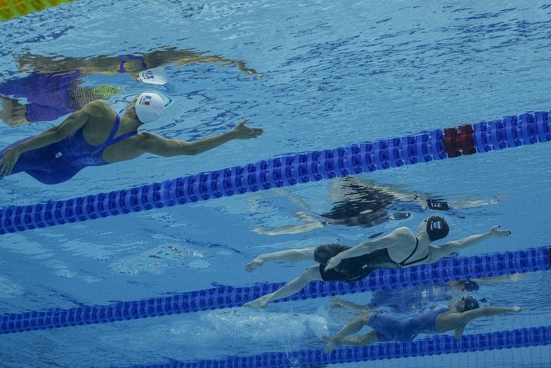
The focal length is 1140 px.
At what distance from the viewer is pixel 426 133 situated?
10156 millimetres

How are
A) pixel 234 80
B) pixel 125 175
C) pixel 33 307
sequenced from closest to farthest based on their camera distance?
1. pixel 234 80
2. pixel 125 175
3. pixel 33 307

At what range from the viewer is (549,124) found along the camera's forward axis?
30.7 ft

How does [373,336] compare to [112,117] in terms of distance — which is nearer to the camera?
[112,117]

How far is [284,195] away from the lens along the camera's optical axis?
57.5 ft

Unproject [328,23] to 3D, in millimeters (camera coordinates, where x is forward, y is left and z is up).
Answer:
(11125, -517, 1558)

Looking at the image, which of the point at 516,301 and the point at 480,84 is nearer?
the point at 480,84

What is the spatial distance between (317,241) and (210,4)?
431 inches

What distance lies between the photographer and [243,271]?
23.6 m

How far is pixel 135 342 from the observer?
3164 cm

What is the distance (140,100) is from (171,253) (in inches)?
430

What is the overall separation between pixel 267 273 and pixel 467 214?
17.9 ft

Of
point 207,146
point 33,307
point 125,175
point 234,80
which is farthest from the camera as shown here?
point 33,307

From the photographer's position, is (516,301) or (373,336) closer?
(373,336)

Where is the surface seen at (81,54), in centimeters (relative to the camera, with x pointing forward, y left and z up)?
(1132, 192, 128)

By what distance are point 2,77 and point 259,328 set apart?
1867 centimetres

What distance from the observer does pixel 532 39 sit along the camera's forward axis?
38.5 ft

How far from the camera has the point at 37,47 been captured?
427 inches

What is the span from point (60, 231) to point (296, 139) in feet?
19.5

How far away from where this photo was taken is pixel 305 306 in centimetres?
2747

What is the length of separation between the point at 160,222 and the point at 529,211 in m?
6.44

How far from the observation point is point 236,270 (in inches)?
921

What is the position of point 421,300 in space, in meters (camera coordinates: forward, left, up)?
(25.42, -3.24, -2.58)
